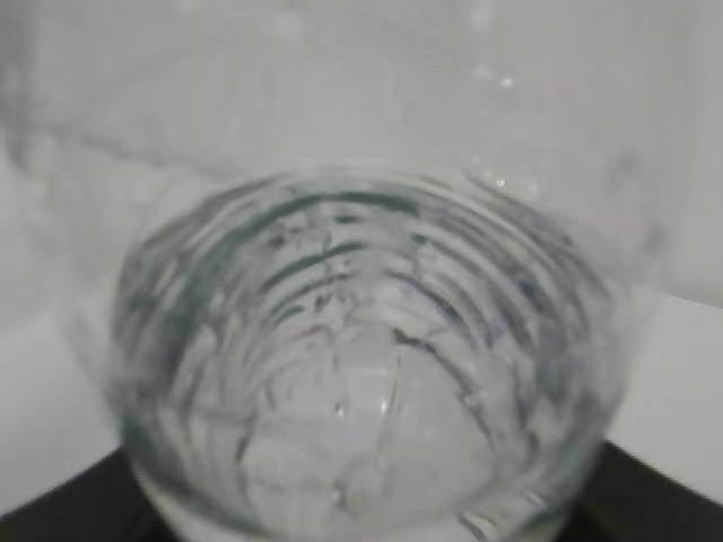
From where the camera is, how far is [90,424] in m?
0.346

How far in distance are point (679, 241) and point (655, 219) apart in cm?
2.6

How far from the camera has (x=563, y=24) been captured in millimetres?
407

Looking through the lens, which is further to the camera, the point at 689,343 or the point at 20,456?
the point at 689,343

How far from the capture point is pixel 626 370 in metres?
0.387

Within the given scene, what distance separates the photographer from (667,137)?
0.422 meters

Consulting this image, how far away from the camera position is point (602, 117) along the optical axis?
1.430ft

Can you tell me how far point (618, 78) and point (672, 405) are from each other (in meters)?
0.235

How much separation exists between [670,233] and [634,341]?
0.103 m

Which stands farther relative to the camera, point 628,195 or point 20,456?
point 628,195

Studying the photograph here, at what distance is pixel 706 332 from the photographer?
0.429m

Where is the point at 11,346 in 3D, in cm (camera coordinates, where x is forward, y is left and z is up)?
(40.5, 25.5, -6.9)

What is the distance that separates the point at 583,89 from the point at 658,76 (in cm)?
5.1

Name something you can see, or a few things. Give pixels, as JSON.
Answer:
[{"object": "bottle", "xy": [363, 361]}]

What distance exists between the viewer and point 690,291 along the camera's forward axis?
1.551 ft

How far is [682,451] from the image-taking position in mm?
337

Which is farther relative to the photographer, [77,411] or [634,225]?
[634,225]

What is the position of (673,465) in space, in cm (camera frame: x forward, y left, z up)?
(32.8, -18.2, -12.6)
